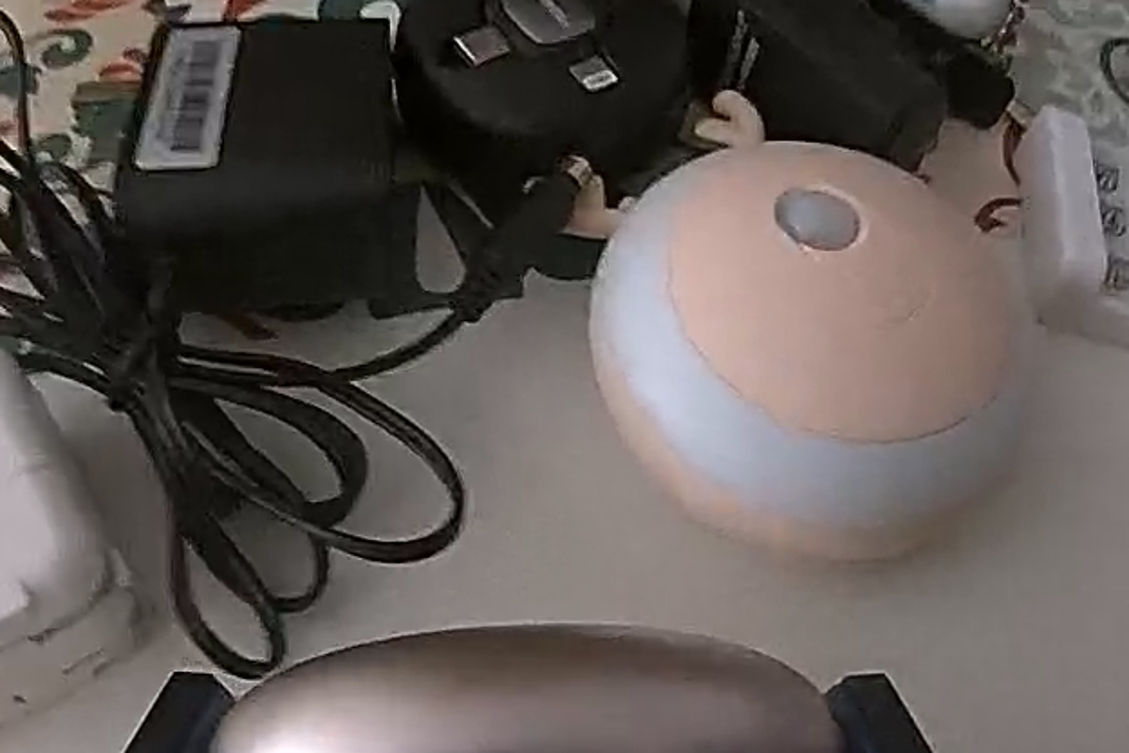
### A robot computes the horizontal offset from the black power brick near 259,150 to the round pink-and-grey lamp in image pixels, with x increasing rightward. Is that offset positive or negative? Format: JSON
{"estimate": "positive"}

### If this photo were flipped top-to-bottom, on which side of centre would the round pink-and-grey lamp be: right or left? Format: JSON
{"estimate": "right"}

### Suppose a robot drags the black power brick near 259,150 a little to the right. Relative to the image, is that away from the centre or toward the centre? Format: JSON
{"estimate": "toward the centre"}

### To drag a selection box from the center of the black power brick near 259,150 to the center of the round pink-and-grey lamp in top-origin pixel coordinates, would the y displacement be negative or positive? Format: JSON
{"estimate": "positive"}

